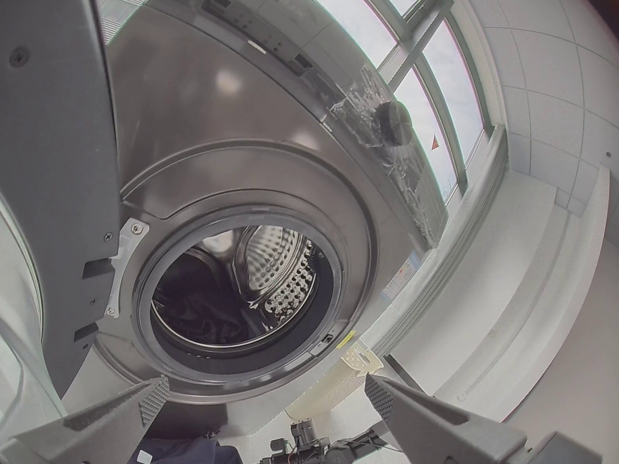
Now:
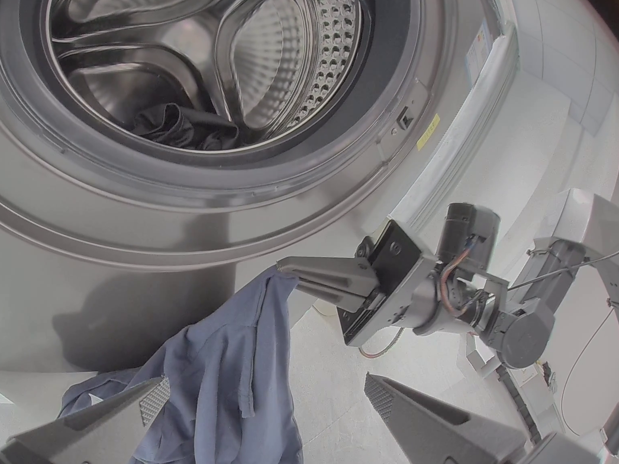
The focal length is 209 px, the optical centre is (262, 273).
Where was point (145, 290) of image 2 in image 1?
[183, 408]
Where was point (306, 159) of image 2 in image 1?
[265, 367]
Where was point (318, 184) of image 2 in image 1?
[272, 372]
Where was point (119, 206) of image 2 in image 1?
[183, 382]
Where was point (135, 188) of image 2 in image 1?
[192, 380]
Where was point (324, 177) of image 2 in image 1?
[275, 370]
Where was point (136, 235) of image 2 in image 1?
[186, 390]
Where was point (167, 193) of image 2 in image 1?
[204, 381]
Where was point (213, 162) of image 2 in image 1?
[224, 356]
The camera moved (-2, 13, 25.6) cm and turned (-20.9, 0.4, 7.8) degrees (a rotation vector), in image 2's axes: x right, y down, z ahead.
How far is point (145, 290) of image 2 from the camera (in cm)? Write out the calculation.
Same point in image 1: (183, 408)
Lens distortion: too large to triangulate
Depth ≈ 18.8 cm
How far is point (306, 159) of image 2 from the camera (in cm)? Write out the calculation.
Same point in image 1: (265, 367)
Lens distortion: too large to triangulate
Depth ≈ 16.7 cm
